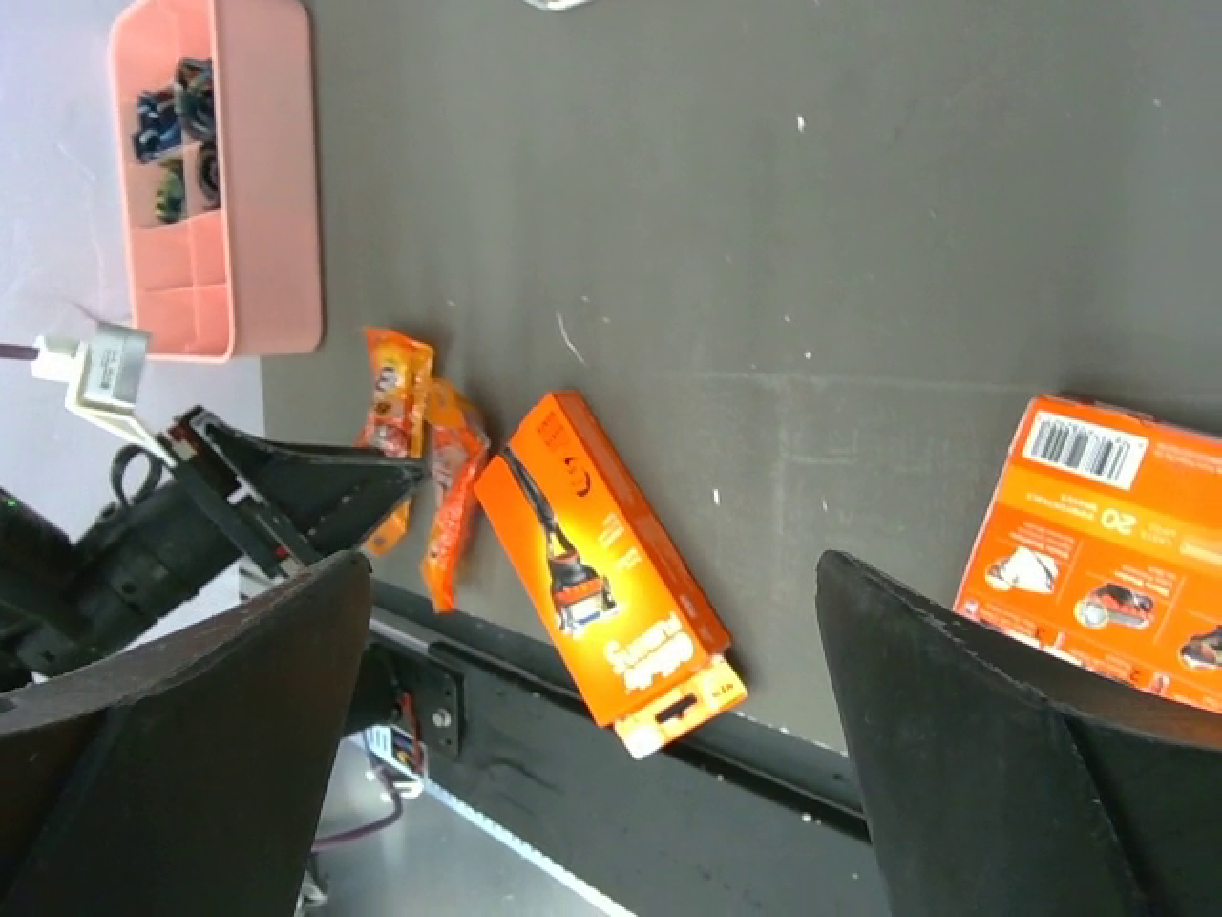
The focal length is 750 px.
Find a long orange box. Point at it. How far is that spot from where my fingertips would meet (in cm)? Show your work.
Where the fingertips would meet: pixel (592, 566), depth ~ 14.9 cm
Long orange box: pixel (638, 635), depth ~ 41.7 cm
Ahead = object depth - fingertip depth = 41.7 - 14.9 = 26.8 cm
Right of the fingertips ~ 1.9 cm
Down from the fingertips ~ 7.5 cm
Straight-line distance = sqrt(ahead**2 + right**2 + down**2) = sqrt(26.8**2 + 1.9**2 + 7.5**2) = 27.9 cm
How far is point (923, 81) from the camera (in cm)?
30.7
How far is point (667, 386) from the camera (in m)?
0.41
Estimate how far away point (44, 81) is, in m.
0.66
